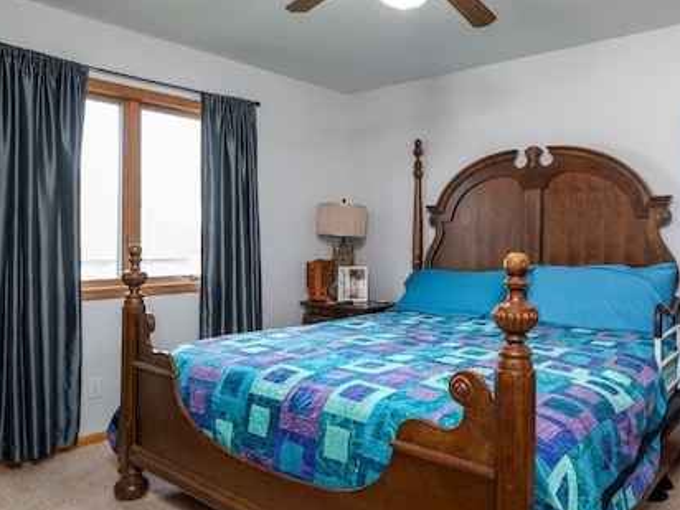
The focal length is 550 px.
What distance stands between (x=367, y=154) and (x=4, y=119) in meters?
2.59

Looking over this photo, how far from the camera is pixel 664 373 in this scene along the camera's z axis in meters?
2.36

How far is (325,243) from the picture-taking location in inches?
187

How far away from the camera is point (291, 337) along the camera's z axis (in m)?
2.73

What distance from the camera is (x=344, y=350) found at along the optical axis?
2.37 meters

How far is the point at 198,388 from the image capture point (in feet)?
7.39

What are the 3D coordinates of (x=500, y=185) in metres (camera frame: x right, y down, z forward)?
(1.13, -0.48, 3.77)

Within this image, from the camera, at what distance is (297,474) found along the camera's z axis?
5.95 ft

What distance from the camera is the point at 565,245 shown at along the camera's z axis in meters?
3.44

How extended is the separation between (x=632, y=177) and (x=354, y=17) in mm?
1900

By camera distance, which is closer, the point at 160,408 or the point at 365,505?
the point at 365,505

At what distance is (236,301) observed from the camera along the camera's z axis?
399 centimetres

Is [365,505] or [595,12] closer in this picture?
[365,505]

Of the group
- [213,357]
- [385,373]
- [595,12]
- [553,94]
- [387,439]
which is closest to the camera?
[387,439]

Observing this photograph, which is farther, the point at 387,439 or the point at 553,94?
the point at 553,94

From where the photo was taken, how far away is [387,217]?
462 cm

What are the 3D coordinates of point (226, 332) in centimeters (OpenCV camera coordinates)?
(-77, 54, 395)

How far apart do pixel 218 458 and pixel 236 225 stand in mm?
2117

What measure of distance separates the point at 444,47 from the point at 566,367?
2420mm

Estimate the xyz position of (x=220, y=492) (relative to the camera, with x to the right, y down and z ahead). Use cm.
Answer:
(-45, 91, 216)

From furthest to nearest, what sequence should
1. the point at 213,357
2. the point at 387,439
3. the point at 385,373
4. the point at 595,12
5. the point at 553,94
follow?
the point at 553,94 > the point at 595,12 > the point at 213,357 > the point at 385,373 > the point at 387,439

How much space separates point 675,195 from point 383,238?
226cm

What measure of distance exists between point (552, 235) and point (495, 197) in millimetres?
496
